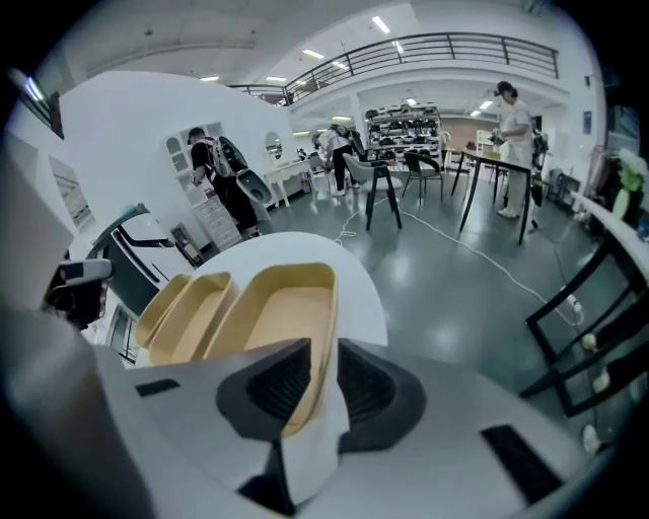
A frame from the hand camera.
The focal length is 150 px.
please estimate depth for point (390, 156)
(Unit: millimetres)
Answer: 3604 millimetres
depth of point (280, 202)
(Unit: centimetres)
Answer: 313.2 centimetres
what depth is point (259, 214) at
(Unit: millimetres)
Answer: 2508 millimetres
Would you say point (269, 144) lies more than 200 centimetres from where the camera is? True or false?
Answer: true
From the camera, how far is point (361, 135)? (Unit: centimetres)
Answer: 342.7 centimetres
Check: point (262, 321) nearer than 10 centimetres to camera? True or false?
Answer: false
